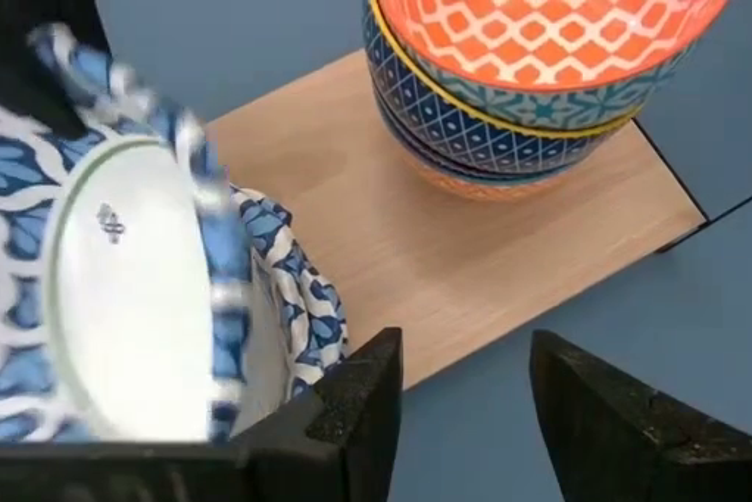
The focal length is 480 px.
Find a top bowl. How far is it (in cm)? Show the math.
Pixel: (517, 44)
Opposite edges: (406, 45), (686, 45)
Span in pixels = 686 − 406 = 280 px
Physical span ≈ 8.3 cm
Depth = focal length × physical span / span in pixels = 480 × 8.3 / 280 = 14.2 cm
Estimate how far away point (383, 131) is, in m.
0.287
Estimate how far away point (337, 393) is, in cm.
7.3
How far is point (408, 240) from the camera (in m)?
0.271
